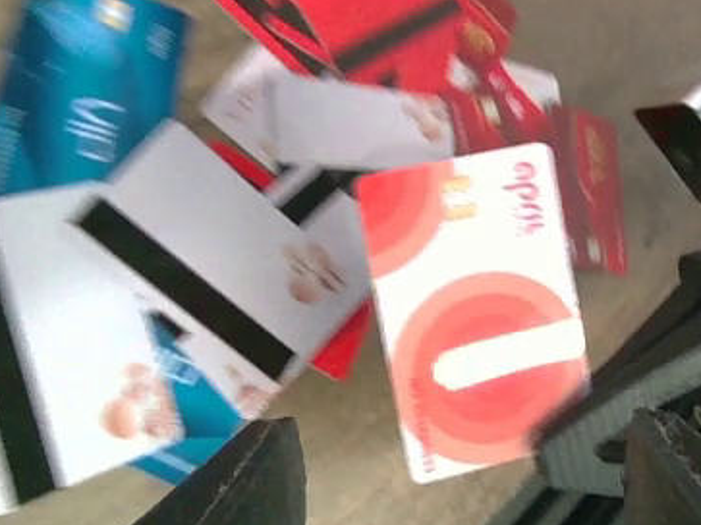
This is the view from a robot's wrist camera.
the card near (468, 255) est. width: 5.6 cm
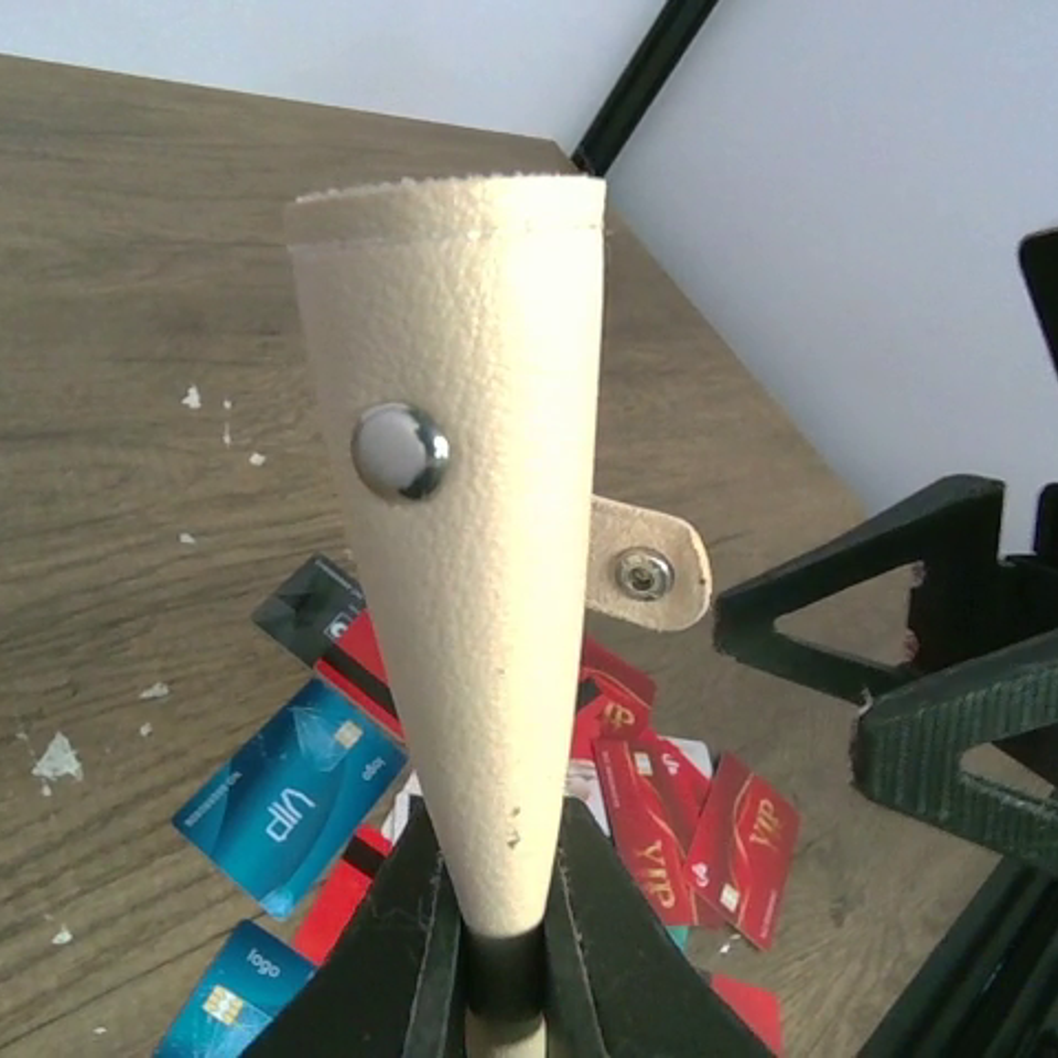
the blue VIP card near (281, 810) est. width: 5.3 cm
